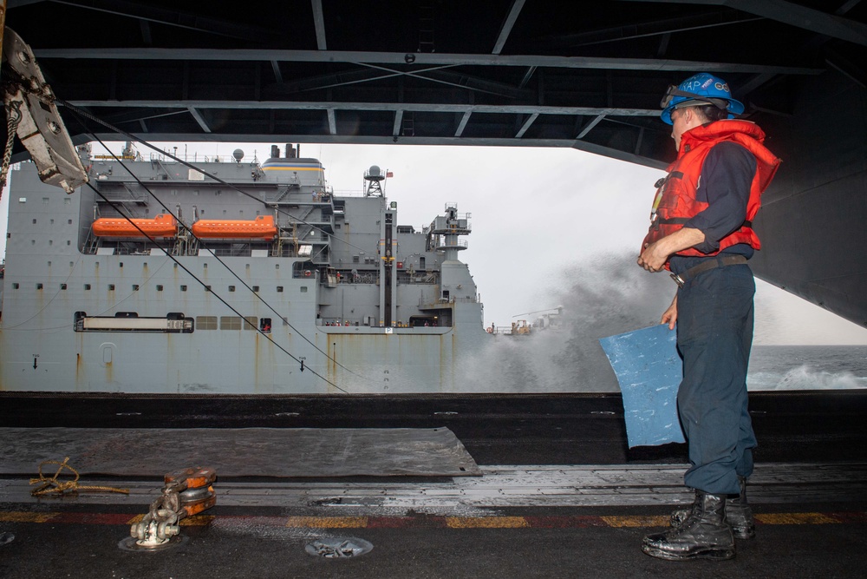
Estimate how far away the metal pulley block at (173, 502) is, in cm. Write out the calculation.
Opposite edges: (132, 537), (214, 469)
Actual size ≈ 38.1 cm
Apparent size = √((214 - 132)² + (537 - 469)²) = 107 px
Focal length ≈ 530 px
Distance from the camera = focal length × actual size / apparent size = 530 × 38.1 / 107 = 188.7 cm
